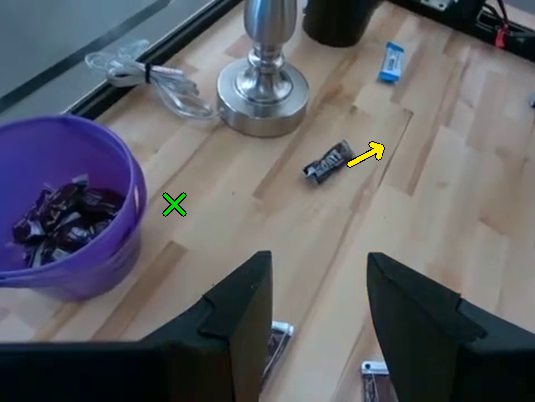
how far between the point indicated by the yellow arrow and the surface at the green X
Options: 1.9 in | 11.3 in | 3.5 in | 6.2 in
11.3 in

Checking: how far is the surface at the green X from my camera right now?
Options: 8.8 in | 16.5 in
16.5 in

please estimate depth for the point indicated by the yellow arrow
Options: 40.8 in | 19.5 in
19.5 in

